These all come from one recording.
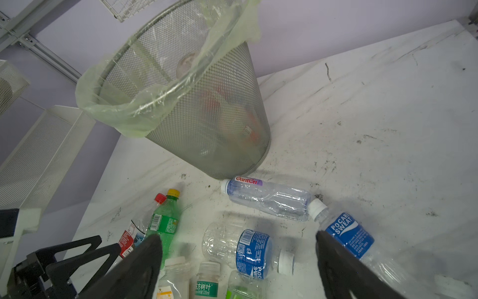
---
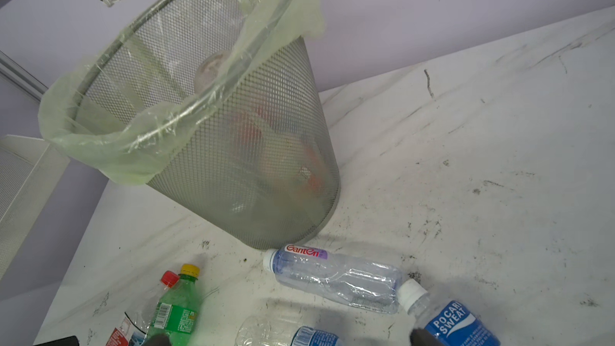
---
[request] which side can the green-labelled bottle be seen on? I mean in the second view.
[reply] Left.
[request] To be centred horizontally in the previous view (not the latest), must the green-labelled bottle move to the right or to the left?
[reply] Right.
